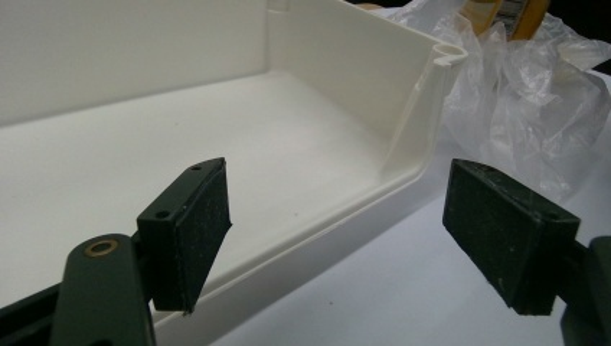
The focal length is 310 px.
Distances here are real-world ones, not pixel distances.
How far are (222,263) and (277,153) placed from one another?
0.289 feet

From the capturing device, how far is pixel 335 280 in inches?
5.96

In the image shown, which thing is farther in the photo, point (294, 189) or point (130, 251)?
point (294, 189)

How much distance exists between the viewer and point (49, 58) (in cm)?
20.7

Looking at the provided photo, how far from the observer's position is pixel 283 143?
0.740ft

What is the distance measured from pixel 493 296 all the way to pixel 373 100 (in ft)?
0.47

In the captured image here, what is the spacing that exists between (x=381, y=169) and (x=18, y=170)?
0.731ft

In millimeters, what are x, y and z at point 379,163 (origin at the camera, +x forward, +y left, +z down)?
(217, -51, -7)

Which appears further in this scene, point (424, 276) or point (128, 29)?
point (128, 29)

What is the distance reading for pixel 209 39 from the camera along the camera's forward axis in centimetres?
26.3

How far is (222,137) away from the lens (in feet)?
0.74

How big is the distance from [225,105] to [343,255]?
160 mm

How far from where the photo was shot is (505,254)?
0.07m

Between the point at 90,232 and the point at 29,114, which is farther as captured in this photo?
the point at 29,114

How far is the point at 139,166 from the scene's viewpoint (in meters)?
0.20

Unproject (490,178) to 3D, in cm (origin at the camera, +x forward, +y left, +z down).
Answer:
(8.4, -5.0, 0.1)

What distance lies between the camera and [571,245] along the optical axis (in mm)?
66

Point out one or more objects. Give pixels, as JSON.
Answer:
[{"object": "bag", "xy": [520, 108]}]
